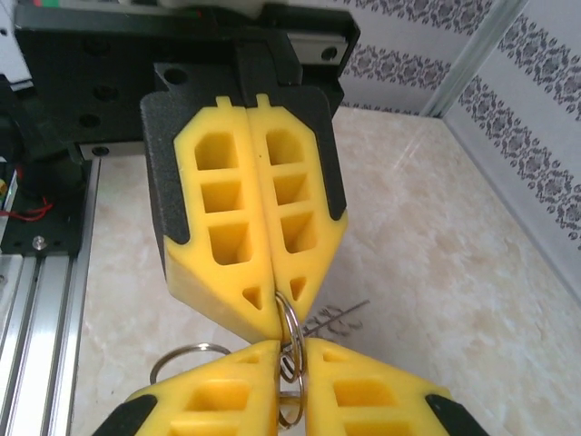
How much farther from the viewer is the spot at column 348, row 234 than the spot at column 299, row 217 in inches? 16.6
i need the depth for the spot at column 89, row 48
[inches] 3.6
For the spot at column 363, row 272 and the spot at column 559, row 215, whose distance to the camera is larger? spot at column 559, row 215
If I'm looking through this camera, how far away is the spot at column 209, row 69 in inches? 3.9
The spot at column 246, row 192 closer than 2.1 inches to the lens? no
